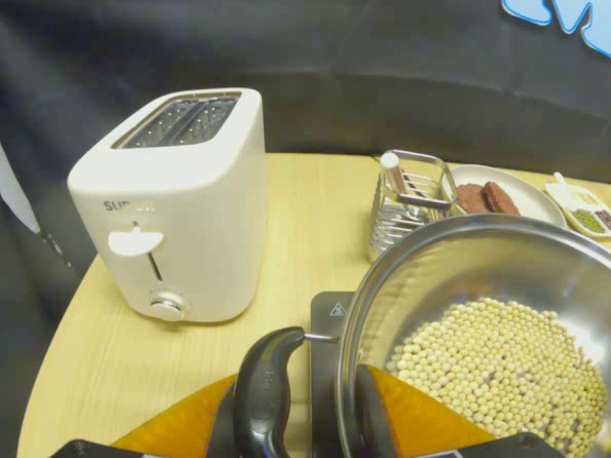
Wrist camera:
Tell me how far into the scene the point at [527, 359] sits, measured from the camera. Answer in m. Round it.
0.17 m.
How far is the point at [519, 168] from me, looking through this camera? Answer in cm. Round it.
58 cm.
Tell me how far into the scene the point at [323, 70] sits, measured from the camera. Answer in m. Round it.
0.45 m.
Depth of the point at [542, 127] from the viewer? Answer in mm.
505 mm.
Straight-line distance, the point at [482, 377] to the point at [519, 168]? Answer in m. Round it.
0.59 m.
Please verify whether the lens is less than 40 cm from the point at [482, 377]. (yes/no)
Yes.
